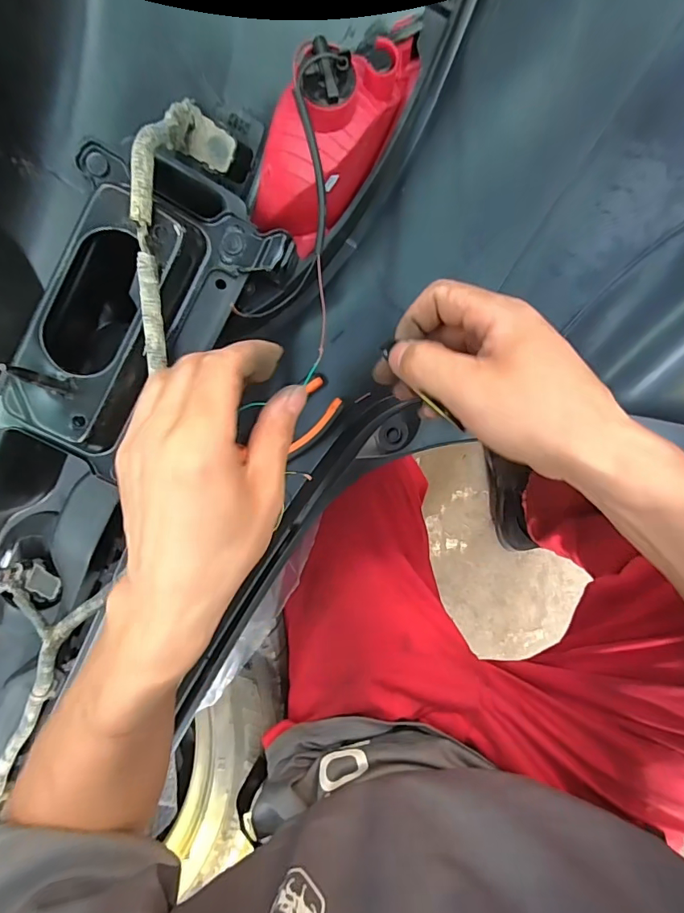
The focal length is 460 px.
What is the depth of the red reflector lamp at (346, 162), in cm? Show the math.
Edges: (411, 38), (294, 247)
True size ≈ 16.1 cm
Size in the image = sqrt((411 - 294)^2 + (247 - 38)^2) = 240 px
Depth = focal length * true size / size in the image = 460 * 16.1 / 240 = 30.9 cm
